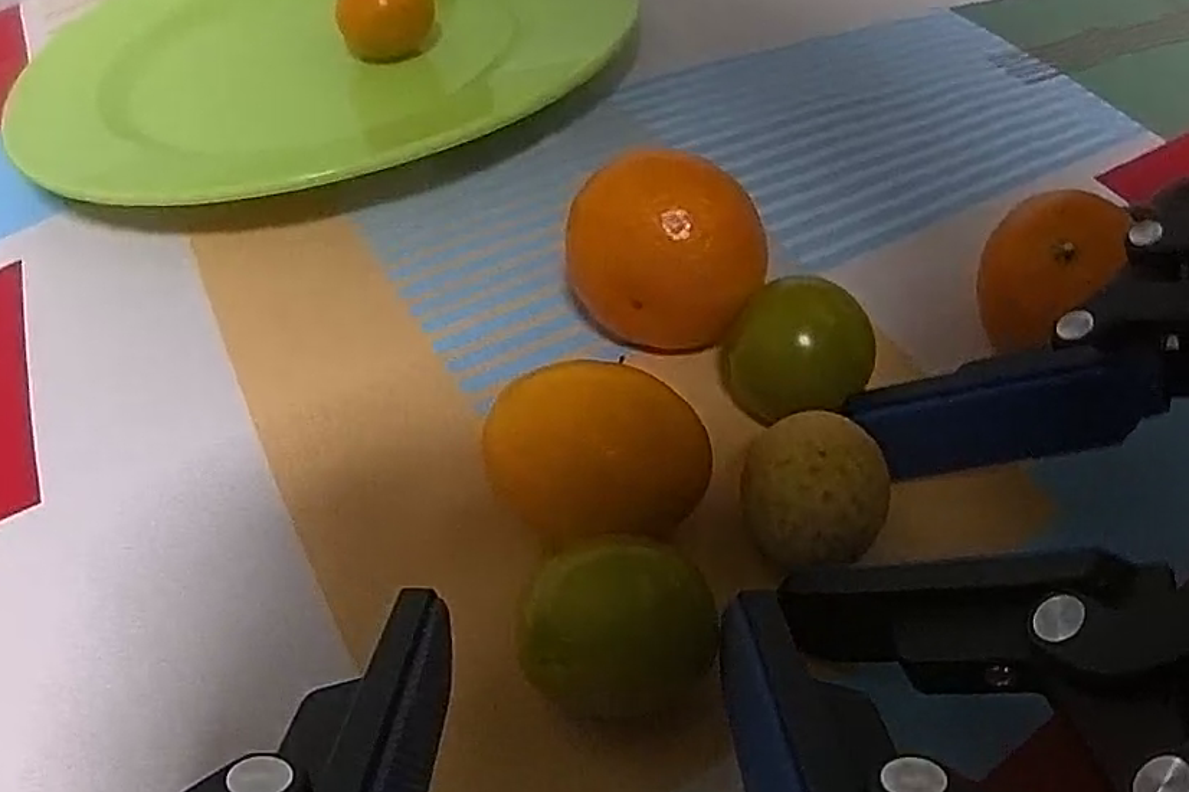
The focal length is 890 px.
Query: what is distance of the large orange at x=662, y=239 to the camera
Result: 15.8 centimeters
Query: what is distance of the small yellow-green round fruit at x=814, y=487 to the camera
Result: 13.3 centimeters
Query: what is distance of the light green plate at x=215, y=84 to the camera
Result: 26.3 centimeters
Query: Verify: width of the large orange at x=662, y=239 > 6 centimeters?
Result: no
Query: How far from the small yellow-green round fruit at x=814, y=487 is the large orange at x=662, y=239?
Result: 5.4 centimeters
